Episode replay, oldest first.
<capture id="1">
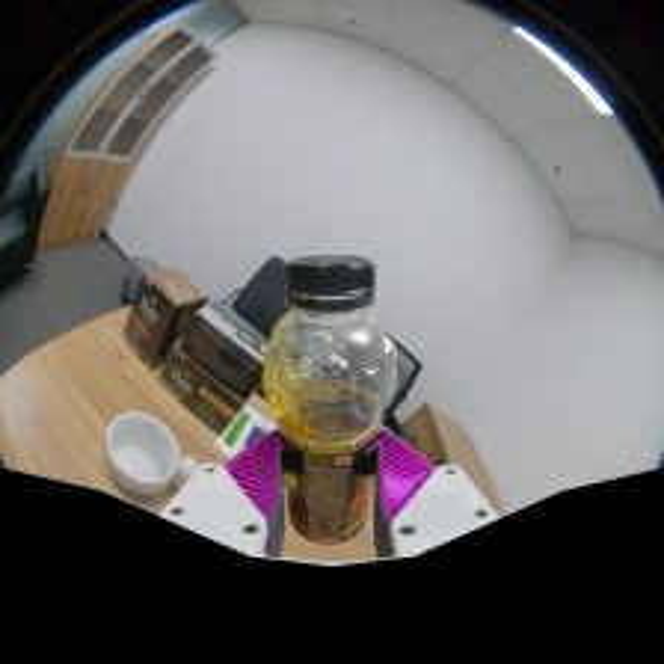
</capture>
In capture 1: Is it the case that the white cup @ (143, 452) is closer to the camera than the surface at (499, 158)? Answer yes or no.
yes

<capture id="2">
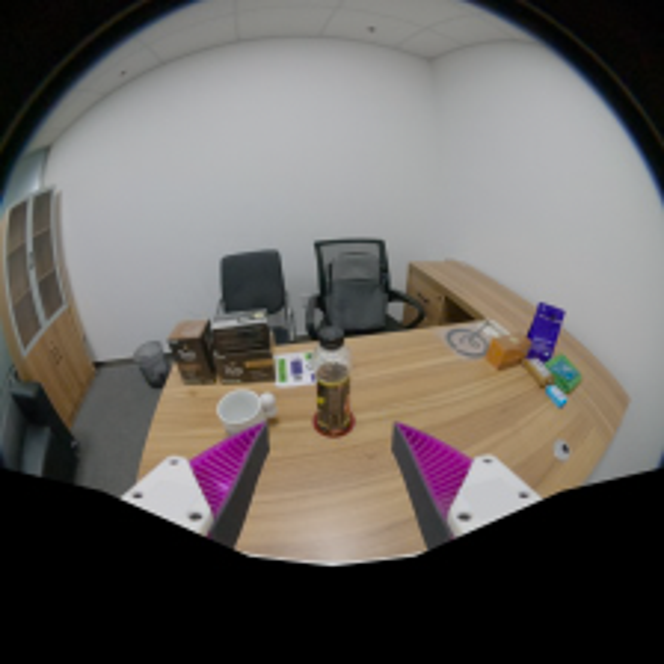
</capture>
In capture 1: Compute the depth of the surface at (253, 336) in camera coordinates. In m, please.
~0.38 m

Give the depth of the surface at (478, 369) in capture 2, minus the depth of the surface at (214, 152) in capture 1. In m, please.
-0.65 m

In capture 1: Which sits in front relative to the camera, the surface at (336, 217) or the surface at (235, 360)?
the surface at (235, 360)

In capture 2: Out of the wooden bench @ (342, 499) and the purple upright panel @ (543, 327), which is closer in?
the wooden bench

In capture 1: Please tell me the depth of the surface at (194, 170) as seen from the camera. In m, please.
~1.37 m

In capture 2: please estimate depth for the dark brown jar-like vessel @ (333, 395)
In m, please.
~0.45 m

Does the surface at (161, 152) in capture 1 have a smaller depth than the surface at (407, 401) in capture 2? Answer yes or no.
no

